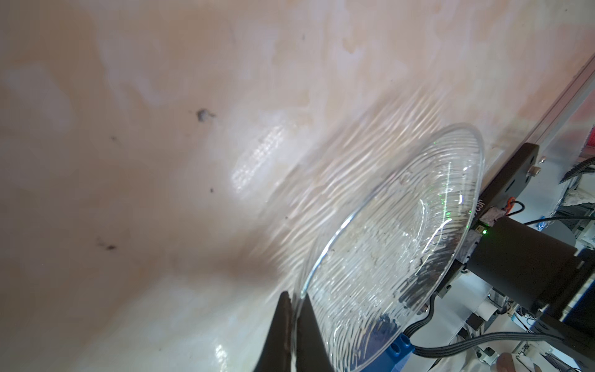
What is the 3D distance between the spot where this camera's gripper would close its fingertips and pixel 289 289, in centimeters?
1.6

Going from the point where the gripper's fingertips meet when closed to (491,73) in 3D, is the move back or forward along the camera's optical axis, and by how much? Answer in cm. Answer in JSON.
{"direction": "forward", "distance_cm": 2.7}

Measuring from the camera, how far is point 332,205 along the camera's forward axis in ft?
0.330

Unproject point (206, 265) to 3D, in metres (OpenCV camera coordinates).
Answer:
(-0.033, 0.029, 0.079)

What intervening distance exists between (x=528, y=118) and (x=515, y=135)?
0.019 metres

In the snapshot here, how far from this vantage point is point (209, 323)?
0.092m

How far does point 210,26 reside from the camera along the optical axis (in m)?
0.051

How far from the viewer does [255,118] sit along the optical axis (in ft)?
0.215

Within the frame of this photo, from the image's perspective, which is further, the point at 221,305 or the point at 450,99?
the point at 450,99

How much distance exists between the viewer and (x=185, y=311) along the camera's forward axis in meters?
0.082

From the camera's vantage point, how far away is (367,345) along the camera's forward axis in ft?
0.528

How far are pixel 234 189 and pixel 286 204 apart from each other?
0.023 metres

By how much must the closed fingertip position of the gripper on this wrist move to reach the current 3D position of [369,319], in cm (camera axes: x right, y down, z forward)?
(5.7, 4.6, 6.2)

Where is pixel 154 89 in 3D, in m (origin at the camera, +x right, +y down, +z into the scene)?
(-0.034, -0.021, 0.050)

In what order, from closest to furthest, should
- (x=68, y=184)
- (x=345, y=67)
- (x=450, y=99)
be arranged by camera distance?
(x=68, y=184)
(x=345, y=67)
(x=450, y=99)

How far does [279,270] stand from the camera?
101 millimetres

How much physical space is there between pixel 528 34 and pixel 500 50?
0.100 feet

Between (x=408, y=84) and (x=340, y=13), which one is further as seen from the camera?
(x=408, y=84)

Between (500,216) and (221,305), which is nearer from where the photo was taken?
(221,305)

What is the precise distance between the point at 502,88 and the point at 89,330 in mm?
238

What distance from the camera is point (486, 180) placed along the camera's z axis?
0.200 meters

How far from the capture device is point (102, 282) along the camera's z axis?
63 mm

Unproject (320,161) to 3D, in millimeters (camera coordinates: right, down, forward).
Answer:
(11, -8, 86)

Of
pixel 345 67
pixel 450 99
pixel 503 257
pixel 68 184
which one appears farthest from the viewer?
pixel 503 257

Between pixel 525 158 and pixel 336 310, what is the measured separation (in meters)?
0.240

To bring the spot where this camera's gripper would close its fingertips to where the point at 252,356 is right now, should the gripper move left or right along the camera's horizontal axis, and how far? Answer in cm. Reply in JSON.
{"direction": "left", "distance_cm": 2.4}

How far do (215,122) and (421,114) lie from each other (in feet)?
0.327
